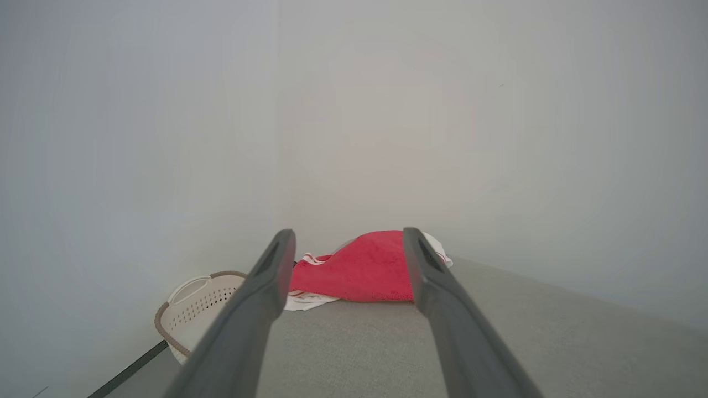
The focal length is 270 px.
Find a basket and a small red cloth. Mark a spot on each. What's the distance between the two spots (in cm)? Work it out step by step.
Basket: at (185, 315), depth ≈ 64.4 cm
Small red cloth: at (360, 274), depth ≈ 38.8 cm
Offset in the image plane ≈ 45.4 cm
Depth offset = 64.4 − 38.8 = 25.6 cm
Total distance = √(offset in the image plane² + depth offset²) = √(45.4² + 25.6²) = 52.1 cm
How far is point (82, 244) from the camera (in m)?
0.468
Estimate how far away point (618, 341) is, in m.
0.341
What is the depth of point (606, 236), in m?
0.565
